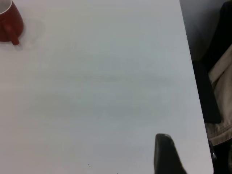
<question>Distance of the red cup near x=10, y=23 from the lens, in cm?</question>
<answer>approx. 53.4 cm</answer>
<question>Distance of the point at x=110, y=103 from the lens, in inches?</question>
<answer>approx. 20.1 in</answer>
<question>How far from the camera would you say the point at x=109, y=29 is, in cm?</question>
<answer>approx. 62.6 cm</answer>
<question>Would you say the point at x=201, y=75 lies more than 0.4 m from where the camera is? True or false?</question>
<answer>true</answer>
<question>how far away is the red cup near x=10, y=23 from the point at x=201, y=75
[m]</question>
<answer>approx. 0.670 m</answer>
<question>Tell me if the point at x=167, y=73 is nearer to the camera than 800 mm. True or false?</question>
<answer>true</answer>
